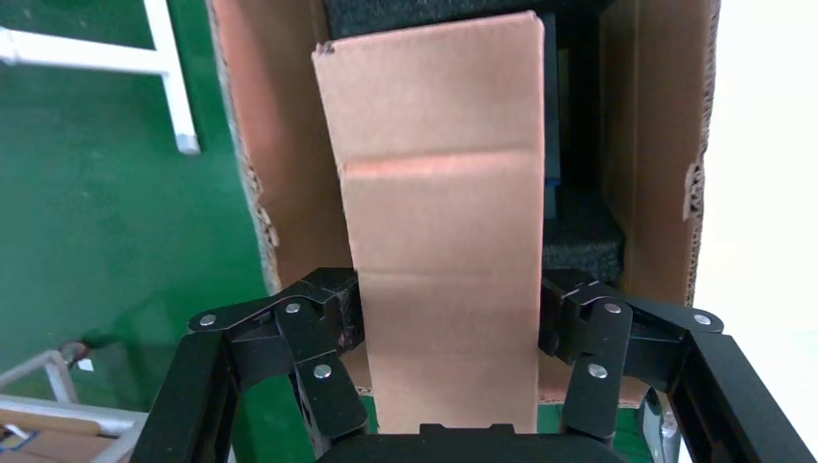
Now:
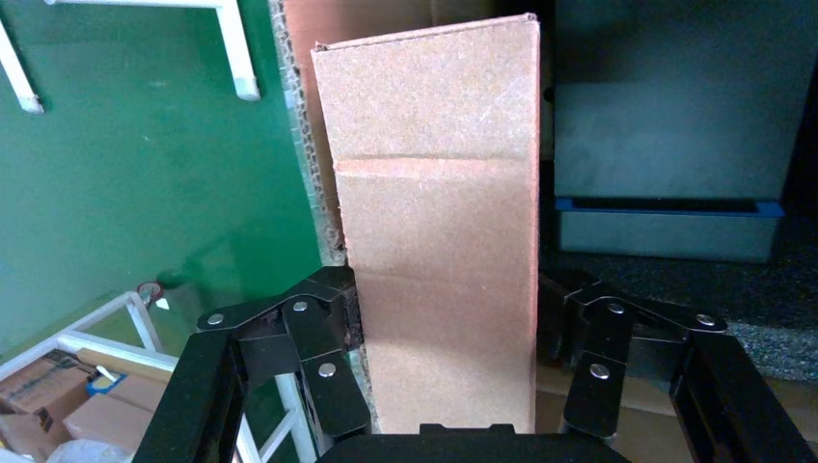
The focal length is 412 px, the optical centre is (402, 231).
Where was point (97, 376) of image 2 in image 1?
[7, 435]
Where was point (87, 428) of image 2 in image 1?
out of view
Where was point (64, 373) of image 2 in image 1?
out of view
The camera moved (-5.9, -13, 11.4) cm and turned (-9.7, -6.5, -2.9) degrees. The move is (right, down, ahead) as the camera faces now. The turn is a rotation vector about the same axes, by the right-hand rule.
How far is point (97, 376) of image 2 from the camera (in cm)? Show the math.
Match in image 1: (7, 435)
Lens distortion: too large to triangulate
Depth ≈ 122.5 cm
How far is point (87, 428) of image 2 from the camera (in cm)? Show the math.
Match in image 1: out of view, so can't triangulate
Depth ≈ 105.4 cm
